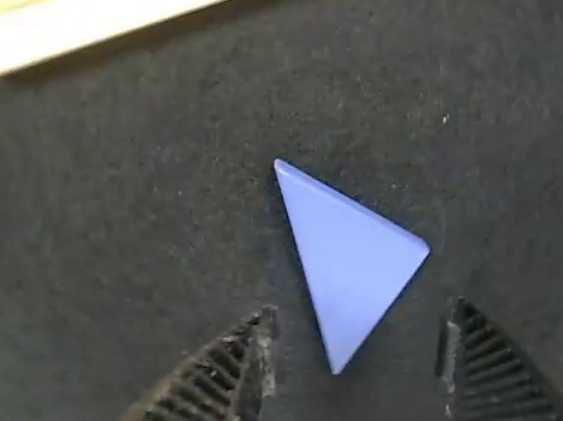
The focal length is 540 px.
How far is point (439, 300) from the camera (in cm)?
17.0
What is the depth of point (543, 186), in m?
0.158
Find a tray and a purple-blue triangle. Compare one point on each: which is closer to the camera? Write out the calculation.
Tray: at (105, 11), depth ~ 12.1 cm
Purple-blue triangle: at (349, 262), depth ~ 15.6 cm
Depths: 12.1 < 15.6
Answer: tray
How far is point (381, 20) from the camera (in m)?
0.134
